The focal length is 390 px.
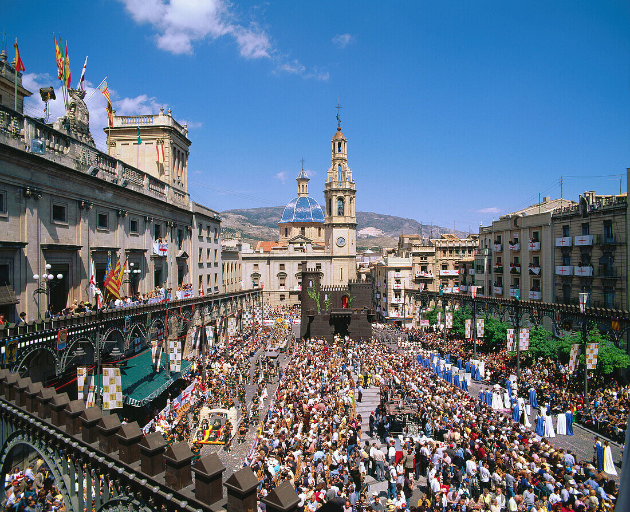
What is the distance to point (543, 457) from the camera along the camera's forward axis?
1361cm

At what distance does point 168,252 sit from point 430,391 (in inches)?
883

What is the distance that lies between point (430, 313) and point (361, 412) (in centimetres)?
2528

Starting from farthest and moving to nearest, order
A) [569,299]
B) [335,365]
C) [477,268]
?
[477,268]
[569,299]
[335,365]

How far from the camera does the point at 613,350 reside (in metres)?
24.4

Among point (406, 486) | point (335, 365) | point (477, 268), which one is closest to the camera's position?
point (406, 486)

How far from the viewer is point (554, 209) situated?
41.3m

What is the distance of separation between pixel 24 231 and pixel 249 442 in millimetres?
13303

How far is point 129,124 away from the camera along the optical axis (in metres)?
35.9

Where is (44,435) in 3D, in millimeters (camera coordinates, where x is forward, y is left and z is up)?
(5414, 3746, -2485)

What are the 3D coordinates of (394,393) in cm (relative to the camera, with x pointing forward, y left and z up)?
(2192, -448, -772)

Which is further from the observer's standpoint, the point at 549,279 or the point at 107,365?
the point at 549,279

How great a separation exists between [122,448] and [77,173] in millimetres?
19032

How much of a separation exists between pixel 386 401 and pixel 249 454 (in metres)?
7.53

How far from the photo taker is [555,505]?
11.2 meters

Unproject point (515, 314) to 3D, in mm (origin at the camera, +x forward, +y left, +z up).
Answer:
(29266, -15019, -4349)

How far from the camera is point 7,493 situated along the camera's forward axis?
9586mm

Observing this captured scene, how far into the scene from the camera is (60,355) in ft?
49.5

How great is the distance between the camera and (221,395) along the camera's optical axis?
21406 mm

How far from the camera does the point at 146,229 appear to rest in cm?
2767

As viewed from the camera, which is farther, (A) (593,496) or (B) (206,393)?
(B) (206,393)

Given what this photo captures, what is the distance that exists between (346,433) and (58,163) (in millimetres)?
17586

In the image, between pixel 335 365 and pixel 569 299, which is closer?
pixel 335 365
